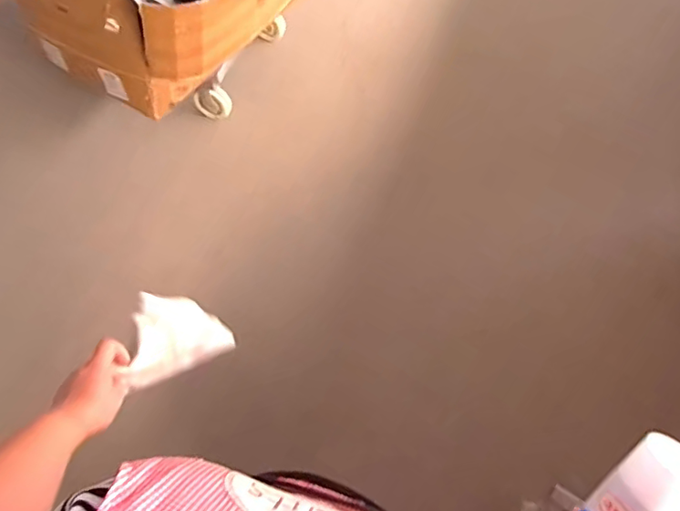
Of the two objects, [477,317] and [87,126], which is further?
[477,317]

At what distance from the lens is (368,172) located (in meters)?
2.164

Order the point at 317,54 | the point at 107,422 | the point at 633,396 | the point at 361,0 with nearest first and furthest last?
the point at 107,422, the point at 633,396, the point at 317,54, the point at 361,0

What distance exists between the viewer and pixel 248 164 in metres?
2.018

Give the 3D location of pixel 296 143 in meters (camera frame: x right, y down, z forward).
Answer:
(-0.166, -0.428, 2.028)

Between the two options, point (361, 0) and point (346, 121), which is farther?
point (361, 0)

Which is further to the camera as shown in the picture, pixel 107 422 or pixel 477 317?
pixel 477 317

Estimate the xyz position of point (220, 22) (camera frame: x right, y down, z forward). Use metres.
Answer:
(-0.346, -0.673, 1.529)

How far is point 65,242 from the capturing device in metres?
1.912

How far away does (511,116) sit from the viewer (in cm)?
209.0

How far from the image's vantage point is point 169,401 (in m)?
2.063

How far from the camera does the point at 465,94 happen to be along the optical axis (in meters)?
2.074

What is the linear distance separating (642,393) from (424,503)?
0.911 meters

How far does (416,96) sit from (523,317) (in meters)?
0.972

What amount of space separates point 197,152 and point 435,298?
3.718ft

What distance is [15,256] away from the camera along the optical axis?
1856 mm

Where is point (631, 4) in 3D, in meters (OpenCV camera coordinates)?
(1.308, -1.128, 2.375)

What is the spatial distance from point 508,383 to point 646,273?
0.656m

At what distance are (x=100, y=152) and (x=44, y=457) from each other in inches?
61.60

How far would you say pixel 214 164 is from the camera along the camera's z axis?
78.50 inches

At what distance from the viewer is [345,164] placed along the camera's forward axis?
2126 mm

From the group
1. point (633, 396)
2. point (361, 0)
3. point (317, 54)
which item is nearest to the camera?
point (633, 396)

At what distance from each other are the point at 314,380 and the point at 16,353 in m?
1.120
